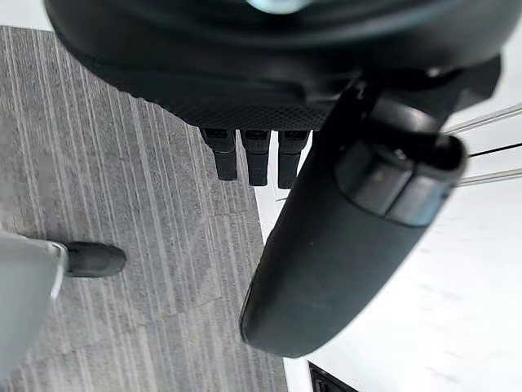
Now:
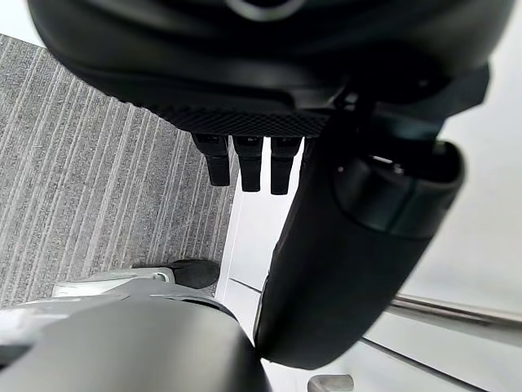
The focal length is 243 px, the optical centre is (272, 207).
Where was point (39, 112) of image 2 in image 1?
[42, 100]
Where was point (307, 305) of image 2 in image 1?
on the gripper
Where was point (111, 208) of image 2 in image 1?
[156, 175]
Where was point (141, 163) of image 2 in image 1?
[162, 126]
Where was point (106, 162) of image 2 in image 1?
[132, 133]
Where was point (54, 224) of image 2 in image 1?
[115, 203]
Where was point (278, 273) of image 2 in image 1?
on the gripper
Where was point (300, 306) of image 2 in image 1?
on the gripper
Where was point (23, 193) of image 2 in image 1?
[71, 184]
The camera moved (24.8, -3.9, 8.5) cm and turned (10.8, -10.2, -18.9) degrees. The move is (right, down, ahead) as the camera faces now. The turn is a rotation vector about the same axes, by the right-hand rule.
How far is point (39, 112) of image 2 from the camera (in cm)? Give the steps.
Same point in image 1: (42, 100)
Lens distortion: small
With the camera's turn undone = (42, 100) rotated by (-10.8, 10.2, 18.9) degrees = (155, 111)
Parallax in x = 155 - 39 = 116 px
Pixels from centre = 155 - 272 = -117 px
Depth = (focal length × move right - pixels from centre × move ahead) / parallax = (243 × 24.8 - (-117) × 8.5) / 116 = (6026.4 - (-994.5)) / 116 = 7020.9 / 116 = 60.5 cm
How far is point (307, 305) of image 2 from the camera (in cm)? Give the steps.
Same point in image 1: it moves with the camera, so can't triangulate
Estimated depth ≈ 6.4 cm
